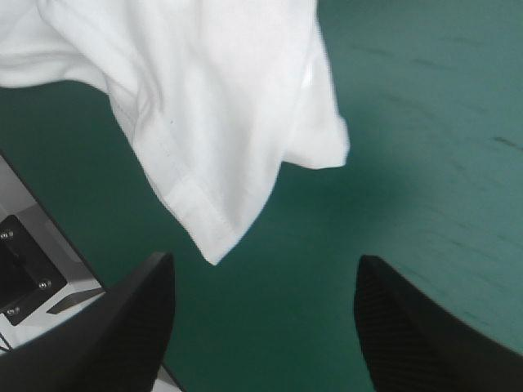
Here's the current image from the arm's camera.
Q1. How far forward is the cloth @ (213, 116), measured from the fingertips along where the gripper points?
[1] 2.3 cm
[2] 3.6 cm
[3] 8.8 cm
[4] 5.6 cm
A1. 3

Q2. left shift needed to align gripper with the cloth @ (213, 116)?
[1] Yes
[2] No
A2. 1

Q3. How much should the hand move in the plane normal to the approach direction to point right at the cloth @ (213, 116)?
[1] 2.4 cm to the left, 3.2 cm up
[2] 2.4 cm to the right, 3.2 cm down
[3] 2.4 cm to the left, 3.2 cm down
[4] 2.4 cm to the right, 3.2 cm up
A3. 1

